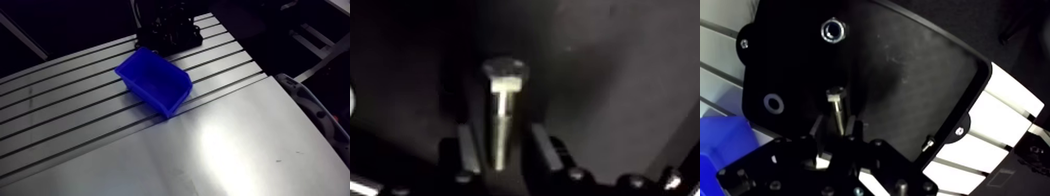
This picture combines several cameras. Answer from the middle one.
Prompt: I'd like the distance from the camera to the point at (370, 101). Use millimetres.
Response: 174

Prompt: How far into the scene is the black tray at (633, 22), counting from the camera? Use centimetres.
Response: 17.9

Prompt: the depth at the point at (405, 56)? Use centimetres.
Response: 16.8

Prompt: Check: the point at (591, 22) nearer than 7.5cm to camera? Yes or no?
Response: no

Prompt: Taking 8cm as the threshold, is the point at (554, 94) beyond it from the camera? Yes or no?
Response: yes

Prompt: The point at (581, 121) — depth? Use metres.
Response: 0.196

